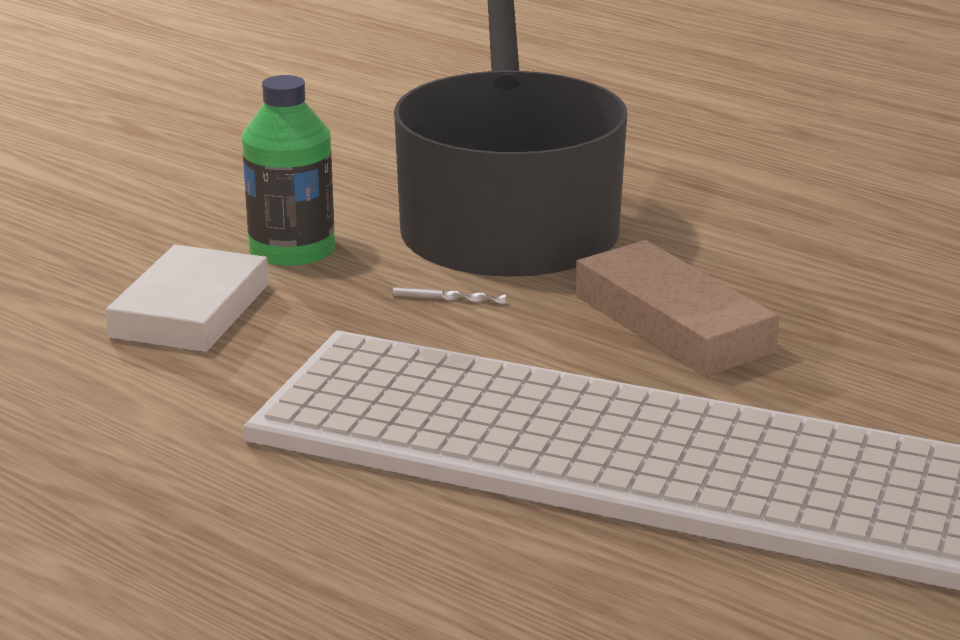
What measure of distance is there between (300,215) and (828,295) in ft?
1.234

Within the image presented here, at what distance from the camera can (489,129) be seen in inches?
54.94

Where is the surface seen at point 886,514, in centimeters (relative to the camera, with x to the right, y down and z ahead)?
(22.1, 10.6, 97.4)

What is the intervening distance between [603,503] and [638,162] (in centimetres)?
52.5

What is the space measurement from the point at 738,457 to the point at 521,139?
0.449 meters

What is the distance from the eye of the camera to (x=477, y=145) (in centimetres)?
139.9

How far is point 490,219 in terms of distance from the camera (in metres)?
1.254

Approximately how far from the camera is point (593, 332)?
3.934 feet

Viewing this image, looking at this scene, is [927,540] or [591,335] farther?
[591,335]

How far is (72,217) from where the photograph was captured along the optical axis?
4.480 ft

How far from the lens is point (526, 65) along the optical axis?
1.674 m

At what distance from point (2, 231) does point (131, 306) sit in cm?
21.3

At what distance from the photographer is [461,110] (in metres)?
1.381

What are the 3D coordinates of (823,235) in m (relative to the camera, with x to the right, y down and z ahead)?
(0.257, -0.063, 1.337)

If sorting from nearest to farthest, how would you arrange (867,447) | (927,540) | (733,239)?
(927,540) < (867,447) < (733,239)

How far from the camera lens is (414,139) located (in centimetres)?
126.2

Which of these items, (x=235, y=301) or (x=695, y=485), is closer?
(x=695, y=485)
